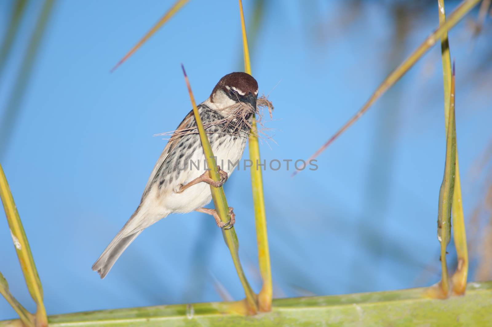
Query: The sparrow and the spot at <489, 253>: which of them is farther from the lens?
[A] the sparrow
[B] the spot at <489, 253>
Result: A
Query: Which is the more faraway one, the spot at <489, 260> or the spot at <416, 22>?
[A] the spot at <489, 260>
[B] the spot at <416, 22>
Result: B
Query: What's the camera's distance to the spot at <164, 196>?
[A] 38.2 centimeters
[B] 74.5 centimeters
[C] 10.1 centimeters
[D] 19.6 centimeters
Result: A
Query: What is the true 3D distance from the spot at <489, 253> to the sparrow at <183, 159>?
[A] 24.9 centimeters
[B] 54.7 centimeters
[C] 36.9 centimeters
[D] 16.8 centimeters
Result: D
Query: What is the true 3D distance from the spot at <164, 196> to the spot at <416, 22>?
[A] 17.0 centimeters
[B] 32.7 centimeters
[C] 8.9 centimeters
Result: A
